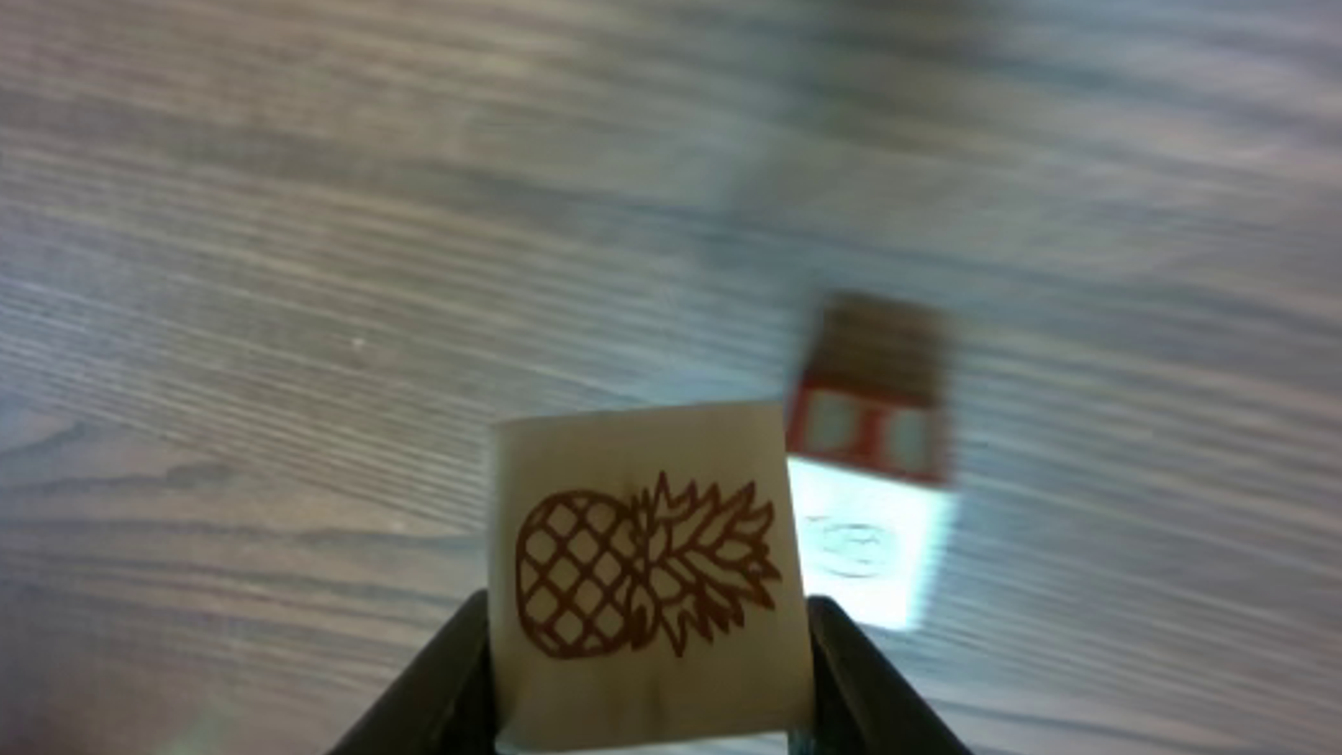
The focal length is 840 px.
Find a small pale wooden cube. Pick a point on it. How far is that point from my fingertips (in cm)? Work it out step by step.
Where the fingertips would meet: pixel (650, 642), depth ~ 9.5 cm
Small pale wooden cube: pixel (645, 571), depth ~ 8.0 cm
Ahead = object depth - fingertip depth = 8.0 - 9.5 = -1.5 cm
Right of the fingertips ~ 0.0 cm
Down from the fingertips ~ -1.2 cm
Total distance = sqrt(ahead**2 + right**2 + down**2) = sqrt((-1.5)**2 + 0.0**2 + (-1.2)**2) = 1.9 cm
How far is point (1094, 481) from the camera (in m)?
0.156
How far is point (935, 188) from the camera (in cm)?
14.4
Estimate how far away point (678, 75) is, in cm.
14.8
